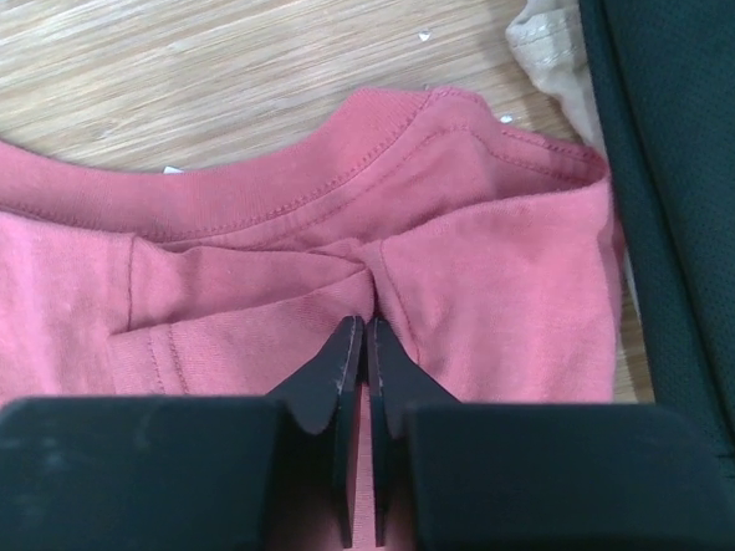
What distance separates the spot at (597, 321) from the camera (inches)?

5.9

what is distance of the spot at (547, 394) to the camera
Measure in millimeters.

153

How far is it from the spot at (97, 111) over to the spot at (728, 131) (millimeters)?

182

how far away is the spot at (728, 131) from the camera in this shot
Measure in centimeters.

10.8

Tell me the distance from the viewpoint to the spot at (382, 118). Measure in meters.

0.151

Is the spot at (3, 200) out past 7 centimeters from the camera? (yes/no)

Yes

